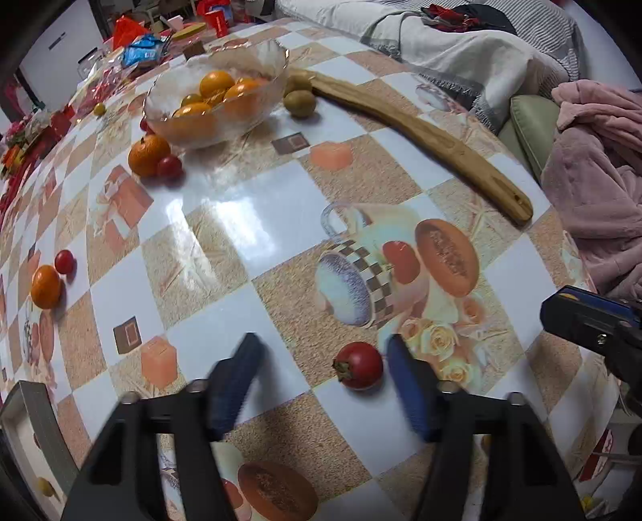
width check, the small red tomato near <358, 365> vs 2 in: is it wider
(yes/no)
no

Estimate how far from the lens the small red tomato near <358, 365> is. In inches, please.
4.0 in

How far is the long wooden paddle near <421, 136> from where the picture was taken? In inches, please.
6.1 in

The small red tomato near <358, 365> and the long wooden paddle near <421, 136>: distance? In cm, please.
16.3 cm

